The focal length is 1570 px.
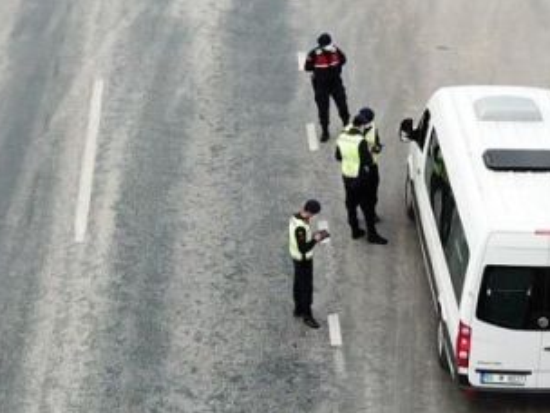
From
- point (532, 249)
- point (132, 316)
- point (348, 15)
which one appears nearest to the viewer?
point (532, 249)

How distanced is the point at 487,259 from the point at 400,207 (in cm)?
544

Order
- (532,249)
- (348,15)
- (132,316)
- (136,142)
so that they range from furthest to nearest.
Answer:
(348,15) > (136,142) > (132,316) > (532,249)

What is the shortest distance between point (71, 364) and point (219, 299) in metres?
2.15

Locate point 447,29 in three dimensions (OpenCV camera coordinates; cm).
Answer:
(302, -309, 2733)

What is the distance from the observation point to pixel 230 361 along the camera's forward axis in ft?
60.0

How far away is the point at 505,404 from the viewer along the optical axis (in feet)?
57.5

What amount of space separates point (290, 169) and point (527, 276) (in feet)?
22.4

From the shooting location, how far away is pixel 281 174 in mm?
22458

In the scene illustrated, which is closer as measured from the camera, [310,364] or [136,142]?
[310,364]

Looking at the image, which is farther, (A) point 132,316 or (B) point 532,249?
(A) point 132,316

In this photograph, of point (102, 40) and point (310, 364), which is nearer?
point (310, 364)

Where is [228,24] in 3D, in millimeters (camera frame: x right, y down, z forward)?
(-791, -3156, 27502)

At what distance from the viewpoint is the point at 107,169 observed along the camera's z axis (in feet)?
74.3

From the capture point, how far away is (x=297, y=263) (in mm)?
18523

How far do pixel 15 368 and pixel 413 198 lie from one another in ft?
19.0

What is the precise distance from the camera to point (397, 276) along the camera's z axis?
20.0m

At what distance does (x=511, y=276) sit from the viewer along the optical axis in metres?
16.4

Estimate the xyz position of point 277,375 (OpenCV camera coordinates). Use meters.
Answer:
(0.03, 1.94, 18.01)

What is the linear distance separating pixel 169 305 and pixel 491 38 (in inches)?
391

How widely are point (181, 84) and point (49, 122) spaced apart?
2.29 m

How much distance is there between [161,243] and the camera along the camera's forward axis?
20690 mm

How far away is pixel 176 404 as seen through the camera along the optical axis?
57.4ft
